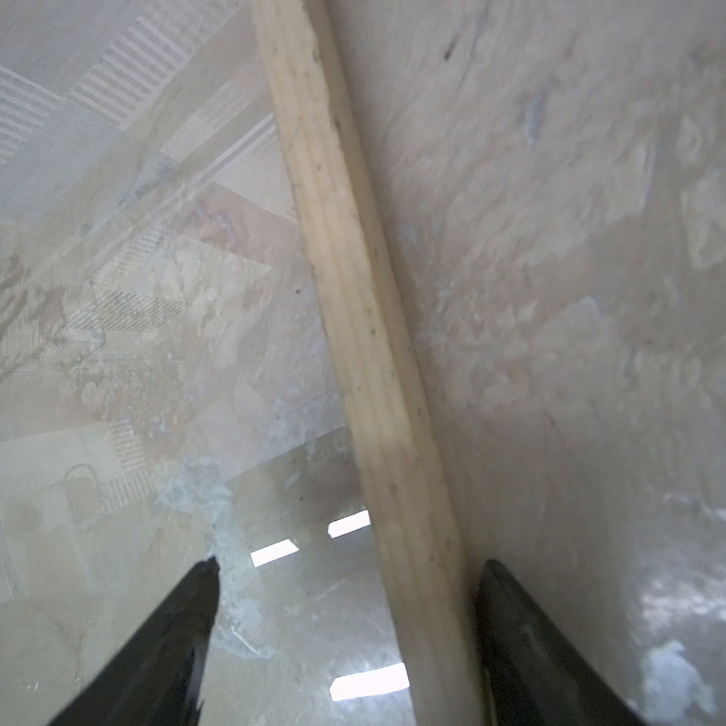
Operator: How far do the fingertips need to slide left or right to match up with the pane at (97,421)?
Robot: Left by 8.8 cm
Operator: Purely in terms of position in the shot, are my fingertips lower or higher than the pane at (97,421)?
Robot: Lower
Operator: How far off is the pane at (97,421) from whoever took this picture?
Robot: Around 14.7 cm
